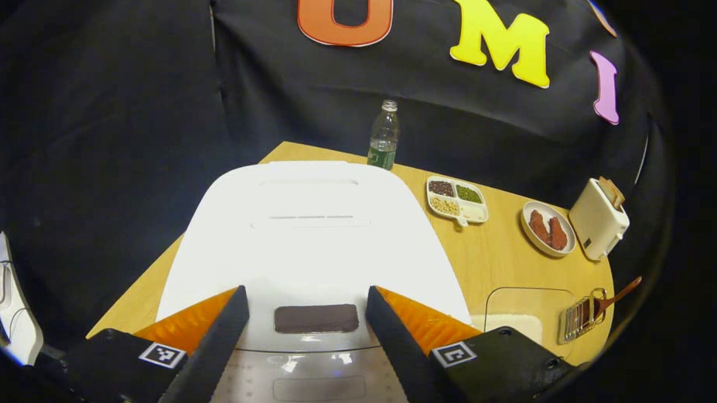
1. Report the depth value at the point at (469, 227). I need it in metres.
0.49 m
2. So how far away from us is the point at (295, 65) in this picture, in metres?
0.59 m
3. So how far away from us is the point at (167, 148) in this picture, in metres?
0.55 m
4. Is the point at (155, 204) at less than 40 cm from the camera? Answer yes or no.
no
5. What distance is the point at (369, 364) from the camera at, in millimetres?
121 mm
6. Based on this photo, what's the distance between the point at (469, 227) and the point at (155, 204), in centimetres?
87 cm
